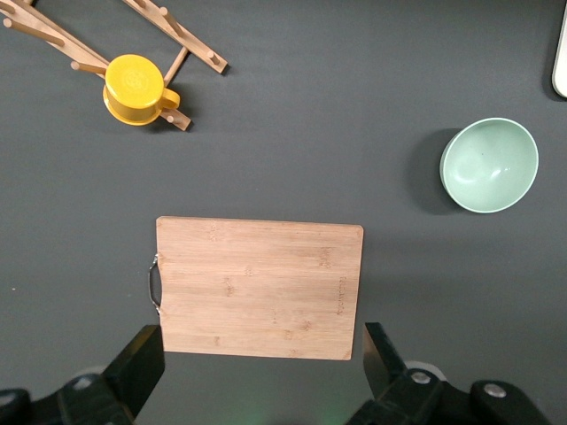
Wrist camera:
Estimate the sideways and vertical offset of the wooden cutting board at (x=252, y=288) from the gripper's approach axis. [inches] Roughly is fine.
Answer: 2 left, 4 down
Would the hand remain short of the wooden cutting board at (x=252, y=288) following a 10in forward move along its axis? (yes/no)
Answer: Yes
